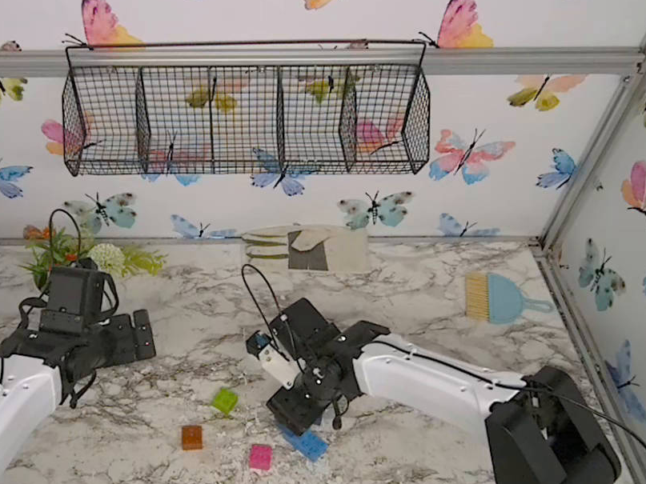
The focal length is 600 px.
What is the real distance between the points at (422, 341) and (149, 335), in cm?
53.1
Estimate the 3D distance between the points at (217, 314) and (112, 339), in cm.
36.6
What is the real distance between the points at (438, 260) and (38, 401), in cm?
89.1
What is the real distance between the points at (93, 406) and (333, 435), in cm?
39.6
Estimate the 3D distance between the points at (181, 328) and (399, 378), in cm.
55.5
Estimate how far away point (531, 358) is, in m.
1.057
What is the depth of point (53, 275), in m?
0.678
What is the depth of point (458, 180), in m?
1.167
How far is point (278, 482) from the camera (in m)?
0.914
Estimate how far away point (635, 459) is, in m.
0.969
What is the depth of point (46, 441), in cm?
96.2
